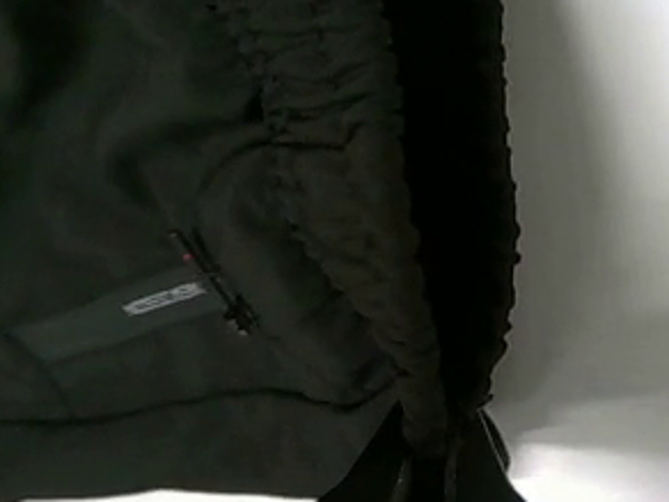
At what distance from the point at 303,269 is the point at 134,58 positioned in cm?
5.7

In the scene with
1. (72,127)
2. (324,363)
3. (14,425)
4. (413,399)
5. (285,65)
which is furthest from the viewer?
(14,425)

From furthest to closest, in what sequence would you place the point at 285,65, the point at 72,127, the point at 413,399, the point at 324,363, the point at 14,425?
the point at 14,425 > the point at 72,127 > the point at 324,363 > the point at 285,65 > the point at 413,399

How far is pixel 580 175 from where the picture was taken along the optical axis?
0.145 metres

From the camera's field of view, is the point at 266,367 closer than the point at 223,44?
No

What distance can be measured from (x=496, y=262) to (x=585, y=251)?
0.016m

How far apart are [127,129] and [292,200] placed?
1.98 inches

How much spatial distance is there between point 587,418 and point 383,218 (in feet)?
0.196

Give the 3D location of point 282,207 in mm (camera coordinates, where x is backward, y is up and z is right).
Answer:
(-186, 8, -10)

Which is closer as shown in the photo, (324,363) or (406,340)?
(406,340)

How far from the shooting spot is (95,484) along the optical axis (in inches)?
12.19

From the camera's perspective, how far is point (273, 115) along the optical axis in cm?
17.5

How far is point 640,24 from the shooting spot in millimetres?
126

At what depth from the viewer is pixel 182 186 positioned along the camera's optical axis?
0.207 metres

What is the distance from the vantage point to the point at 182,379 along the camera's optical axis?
9.79 inches

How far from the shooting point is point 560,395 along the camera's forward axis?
173mm

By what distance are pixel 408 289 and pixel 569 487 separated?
0.069 metres

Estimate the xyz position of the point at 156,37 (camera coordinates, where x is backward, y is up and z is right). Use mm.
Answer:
(-191, 42, -35)

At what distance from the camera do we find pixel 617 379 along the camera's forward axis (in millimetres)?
162

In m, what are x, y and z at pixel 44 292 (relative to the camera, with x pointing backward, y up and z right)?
(-0.267, -0.012, -0.080)

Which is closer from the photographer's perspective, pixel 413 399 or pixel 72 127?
pixel 413 399

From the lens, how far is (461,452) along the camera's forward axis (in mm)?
117

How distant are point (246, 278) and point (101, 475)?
0.133 meters
